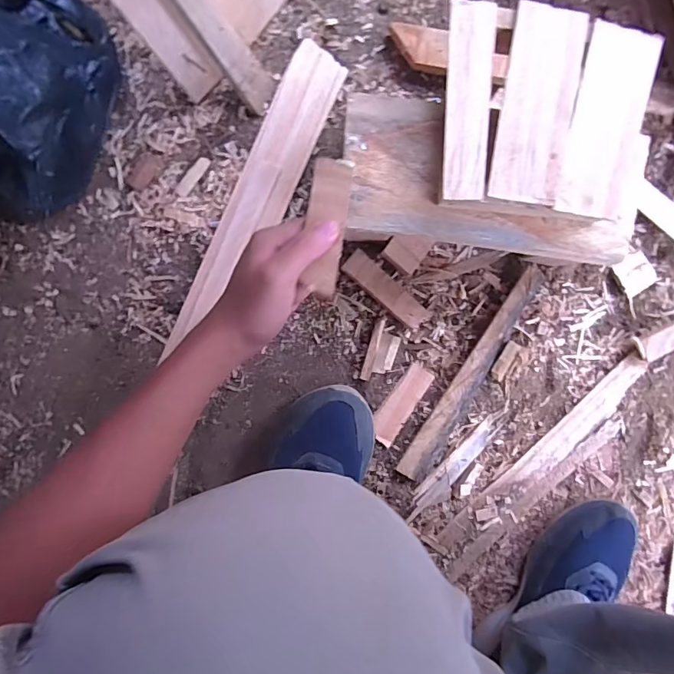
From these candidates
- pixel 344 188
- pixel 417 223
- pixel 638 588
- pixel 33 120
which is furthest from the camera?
pixel 638 588

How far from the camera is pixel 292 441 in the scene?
50.3cm

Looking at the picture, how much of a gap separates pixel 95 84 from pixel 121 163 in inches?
2.86

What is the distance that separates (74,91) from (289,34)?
225mm

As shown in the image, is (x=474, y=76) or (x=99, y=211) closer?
(x=474, y=76)

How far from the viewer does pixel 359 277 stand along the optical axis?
0.51 meters

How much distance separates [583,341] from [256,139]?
1.459ft

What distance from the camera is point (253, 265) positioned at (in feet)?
1.12

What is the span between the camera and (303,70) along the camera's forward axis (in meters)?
0.51

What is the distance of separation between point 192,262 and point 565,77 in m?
0.41

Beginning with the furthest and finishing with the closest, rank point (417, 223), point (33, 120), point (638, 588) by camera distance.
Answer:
1. point (638, 588)
2. point (33, 120)
3. point (417, 223)

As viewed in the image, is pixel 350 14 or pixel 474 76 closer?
pixel 474 76

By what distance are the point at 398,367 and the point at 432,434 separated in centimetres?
8.9

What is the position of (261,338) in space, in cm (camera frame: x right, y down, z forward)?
(-5.4, 0.3, 34.7)

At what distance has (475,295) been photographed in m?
0.52

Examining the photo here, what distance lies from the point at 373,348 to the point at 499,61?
0.29 metres

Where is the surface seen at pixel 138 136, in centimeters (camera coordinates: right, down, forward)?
(-20.6, -20.9, 52.0)

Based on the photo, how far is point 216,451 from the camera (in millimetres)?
541

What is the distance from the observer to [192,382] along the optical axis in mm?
333

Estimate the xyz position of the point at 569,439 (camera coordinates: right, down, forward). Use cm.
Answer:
(28.9, 12.8, 52.4)

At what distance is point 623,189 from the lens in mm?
378

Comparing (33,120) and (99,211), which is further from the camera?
(99,211)

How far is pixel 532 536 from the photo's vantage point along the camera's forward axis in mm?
537
